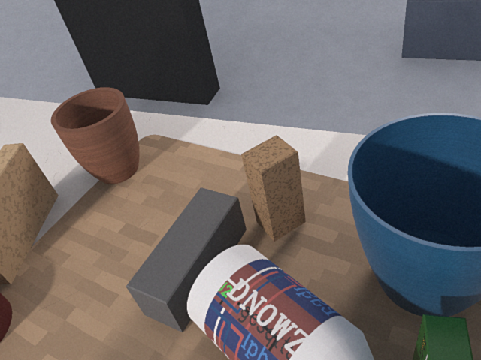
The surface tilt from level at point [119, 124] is 89 degrees.
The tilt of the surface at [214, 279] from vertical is 71 degrees.
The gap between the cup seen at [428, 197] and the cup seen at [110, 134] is 18.3 cm.
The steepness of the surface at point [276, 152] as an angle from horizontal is 0 degrees.
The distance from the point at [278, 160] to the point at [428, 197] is 9.2 cm.
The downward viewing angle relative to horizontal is 43 degrees.
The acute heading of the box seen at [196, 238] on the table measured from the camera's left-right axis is 62 degrees.
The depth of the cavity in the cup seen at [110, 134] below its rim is 5.6 cm.
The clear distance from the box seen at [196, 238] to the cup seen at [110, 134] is 8.3 cm.
